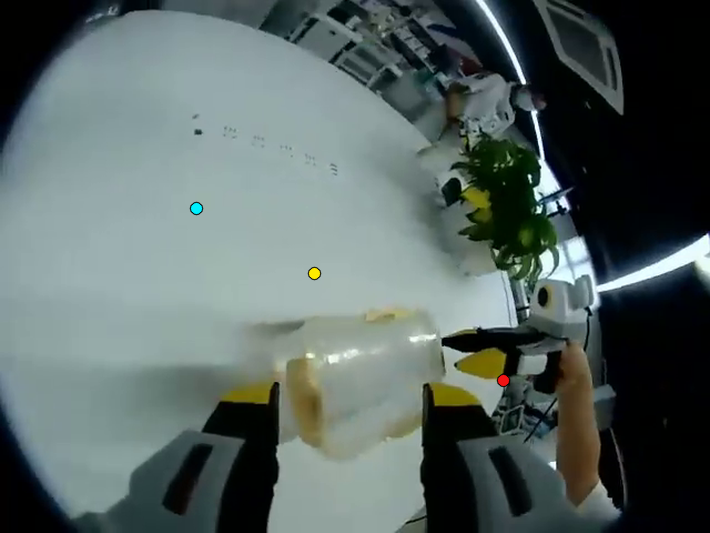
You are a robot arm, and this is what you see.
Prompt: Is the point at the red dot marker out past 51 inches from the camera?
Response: no

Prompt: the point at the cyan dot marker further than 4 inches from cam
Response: yes

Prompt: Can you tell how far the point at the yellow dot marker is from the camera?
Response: That's 9.7 inches.

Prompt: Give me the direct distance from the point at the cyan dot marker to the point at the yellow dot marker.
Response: approx 5.4 inches

